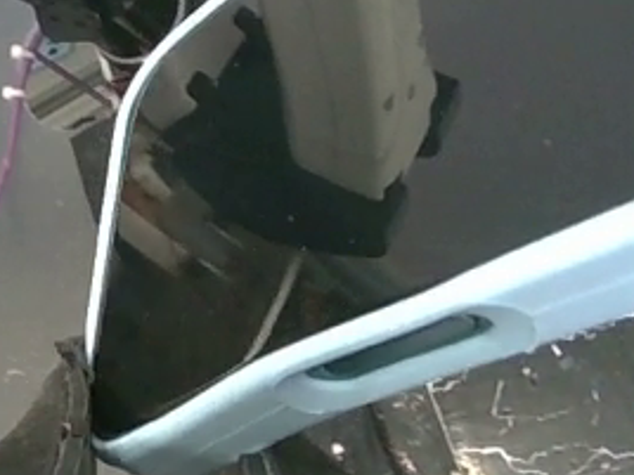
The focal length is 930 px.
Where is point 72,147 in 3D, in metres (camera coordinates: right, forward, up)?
(-0.159, 0.588, 0.058)

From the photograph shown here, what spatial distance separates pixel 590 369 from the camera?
45.6 centimetres

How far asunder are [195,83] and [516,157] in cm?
6.1

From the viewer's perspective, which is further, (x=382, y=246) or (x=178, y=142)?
(x=178, y=142)

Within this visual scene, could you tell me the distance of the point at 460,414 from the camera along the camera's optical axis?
0.47 meters

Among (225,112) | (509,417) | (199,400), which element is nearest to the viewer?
(199,400)

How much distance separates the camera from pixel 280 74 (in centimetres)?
12.6

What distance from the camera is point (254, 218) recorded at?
0.386 ft

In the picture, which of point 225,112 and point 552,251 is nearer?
point 552,251

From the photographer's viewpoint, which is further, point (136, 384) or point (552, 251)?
point (136, 384)

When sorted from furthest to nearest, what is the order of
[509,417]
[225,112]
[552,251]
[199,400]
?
[509,417]
[225,112]
[199,400]
[552,251]

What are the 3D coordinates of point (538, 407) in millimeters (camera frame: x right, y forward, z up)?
(104, 459, -81)

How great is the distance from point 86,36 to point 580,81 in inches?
17.65

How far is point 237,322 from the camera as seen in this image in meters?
0.11

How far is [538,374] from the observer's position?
463 millimetres

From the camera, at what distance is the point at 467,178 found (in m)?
0.10

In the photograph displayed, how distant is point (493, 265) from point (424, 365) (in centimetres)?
1.7

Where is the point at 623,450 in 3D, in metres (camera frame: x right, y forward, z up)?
(0.138, 0.443, -0.097)

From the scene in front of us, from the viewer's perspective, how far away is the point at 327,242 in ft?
0.35

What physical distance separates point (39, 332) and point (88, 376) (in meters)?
0.46

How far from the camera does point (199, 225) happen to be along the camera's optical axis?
12.5 centimetres
